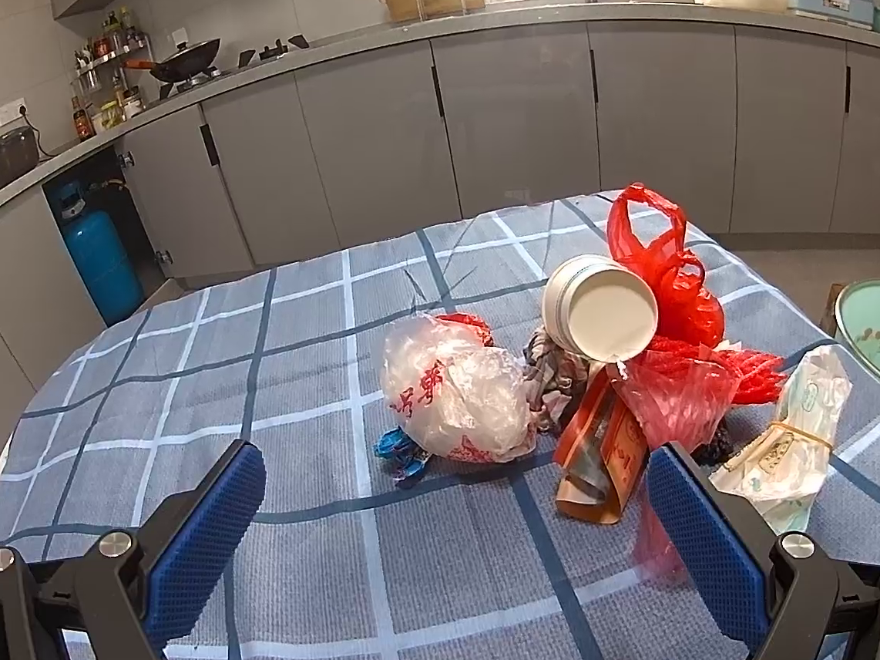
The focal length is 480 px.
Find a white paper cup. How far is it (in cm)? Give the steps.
Location: (600, 309)
Endpoints: (578, 353), (622, 266)
Apparent span = √((622 − 578)² + (353 − 266)²) = 97 px
Physical span ≈ 5.4 cm
Depth = focal length × physical span / apparent span = 480 × 5.4 / 97 = 26.7 cm
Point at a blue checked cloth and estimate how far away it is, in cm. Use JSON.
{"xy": [446, 640], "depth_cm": 21.6}
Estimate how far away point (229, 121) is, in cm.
135.4
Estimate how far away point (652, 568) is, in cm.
22.7
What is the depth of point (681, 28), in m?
0.991
